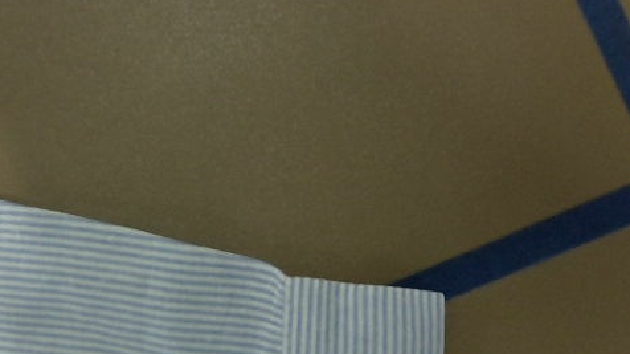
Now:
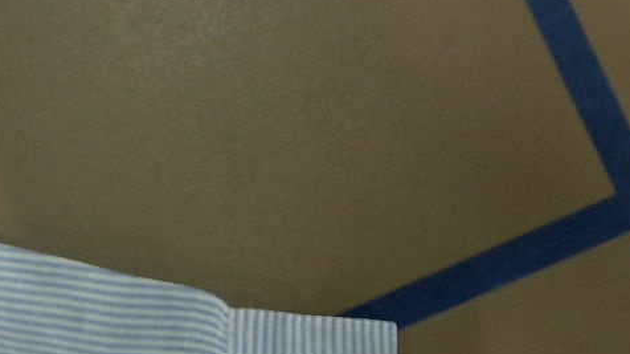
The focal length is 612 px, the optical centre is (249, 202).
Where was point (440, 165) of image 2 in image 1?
[487, 143]
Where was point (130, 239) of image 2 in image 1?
[190, 211]
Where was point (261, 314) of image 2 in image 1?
[315, 283]
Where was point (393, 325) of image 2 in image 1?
[441, 295]
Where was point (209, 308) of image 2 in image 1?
[266, 276]
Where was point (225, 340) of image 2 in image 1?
[281, 306]
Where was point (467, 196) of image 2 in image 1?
[513, 173]
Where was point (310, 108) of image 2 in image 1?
[363, 88]
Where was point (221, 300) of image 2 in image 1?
[277, 269]
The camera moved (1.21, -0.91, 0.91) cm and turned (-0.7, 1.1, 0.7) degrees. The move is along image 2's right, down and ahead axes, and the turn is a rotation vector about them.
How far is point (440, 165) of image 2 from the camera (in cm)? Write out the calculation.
In image 1: (487, 143)
Lens distortion: small
With the camera's turn undone = (487, 143) rotated by (0.7, -1.1, -0.7) degrees = (473, 133)
Shift in x = 473 − 440 = 33 px
Pixels from centre = 473 − 249 = 224 px
Depth = (focal length × move right − pixels from centre × move ahead) / shift = (612 × 1.21 − 224 × 0.91) / 33 = (740.52 − 203.84) / 33 = 536.68 / 33 = 16.3 cm
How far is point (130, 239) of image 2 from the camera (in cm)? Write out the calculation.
In image 1: (190, 211)
Lens distortion: small
With the camera's turn undone = (190, 211) rotated by (0.7, -1.1, -0.7) degrees = (178, 204)
Shift in x = 178 − 130 = 48 px
Pixels from centre = 178 − 249 = -71 px
Depth = (focal length × move right − pixels from centre × move ahead) / shift = (612 × 1.21 − (-71) × 0.91) / 48 = (740.52 − (-64.61)) / 48 = 805.13 / 48 = 16.8 cm
